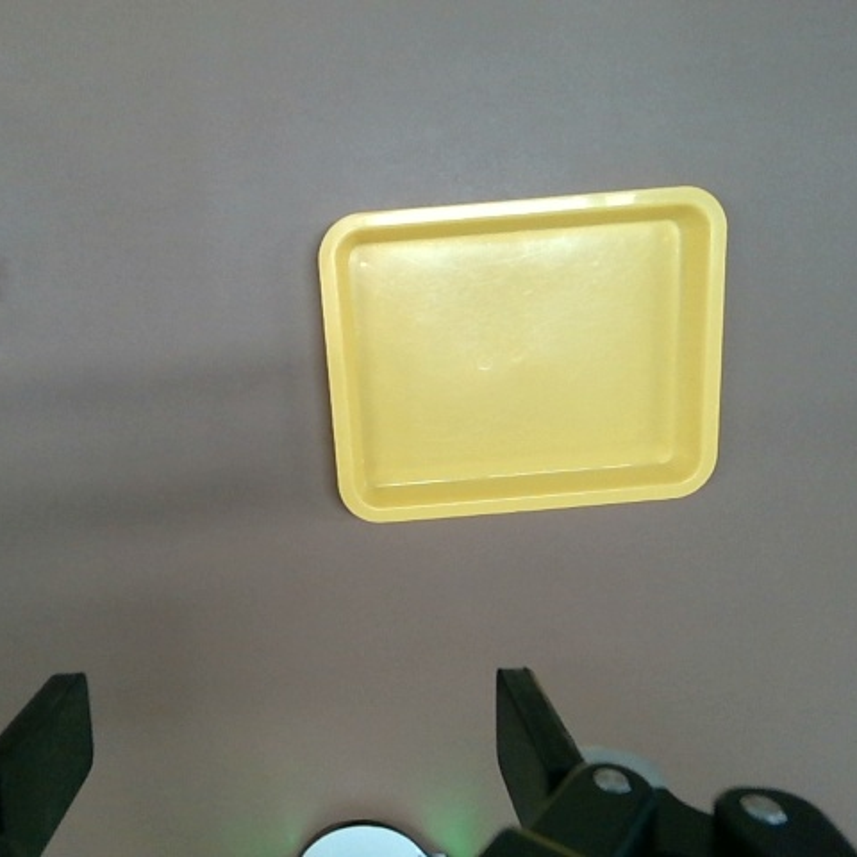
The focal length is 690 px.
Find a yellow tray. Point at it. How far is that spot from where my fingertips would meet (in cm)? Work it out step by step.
Where the fingertips would meet: at (294, 682), depth ≈ 16.4 cm
Yellow tray: at (525, 352), depth ≈ 60.4 cm
Ahead = object depth − fingertip depth = 60.4 − 16.4 = 44.0 cm
Right of the fingertips ≈ 17.3 cm
Down from the fingertips ≈ -12.9 cm
Distance = √(ahead² + right² + down²) = √(44.0² + 17.3² + (-12.9)²) = 49.0 cm
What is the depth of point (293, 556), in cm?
64.7
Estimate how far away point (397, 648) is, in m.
0.669
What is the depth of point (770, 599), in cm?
65.9
